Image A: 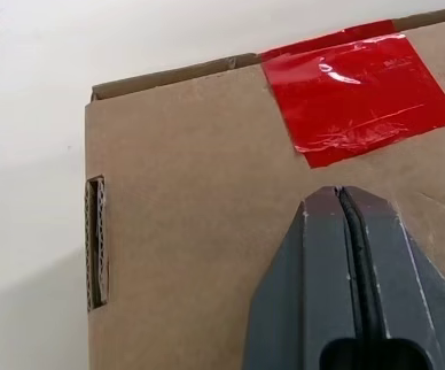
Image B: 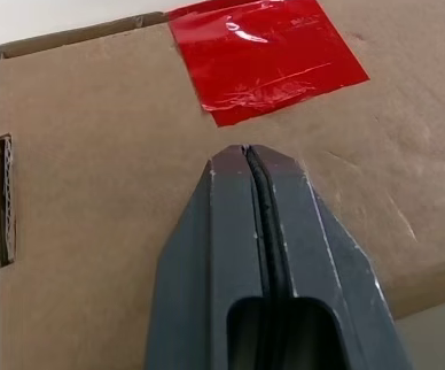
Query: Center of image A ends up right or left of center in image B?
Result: left
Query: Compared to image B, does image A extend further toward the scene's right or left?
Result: left
